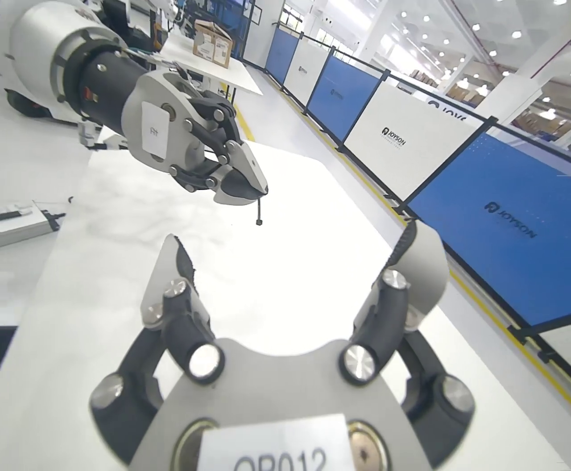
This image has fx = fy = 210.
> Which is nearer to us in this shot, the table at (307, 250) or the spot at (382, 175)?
the table at (307, 250)
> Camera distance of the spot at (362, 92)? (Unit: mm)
2711 mm
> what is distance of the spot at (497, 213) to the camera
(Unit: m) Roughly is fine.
1.68 m
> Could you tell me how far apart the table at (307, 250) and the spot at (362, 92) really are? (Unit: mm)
3117 mm
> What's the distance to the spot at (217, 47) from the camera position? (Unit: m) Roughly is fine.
1.29 m
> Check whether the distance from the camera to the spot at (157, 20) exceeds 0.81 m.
yes
